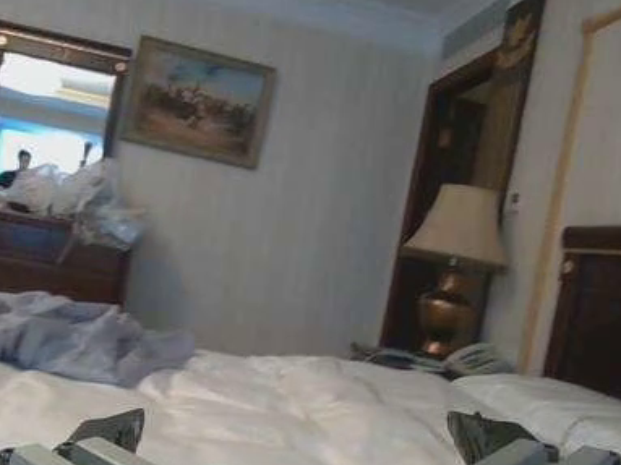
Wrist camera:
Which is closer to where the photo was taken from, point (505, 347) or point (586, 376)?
Point (586, 376).

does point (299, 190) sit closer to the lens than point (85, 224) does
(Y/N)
N.

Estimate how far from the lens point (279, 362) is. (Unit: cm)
180 centimeters.

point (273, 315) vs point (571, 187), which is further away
Point (273, 315).

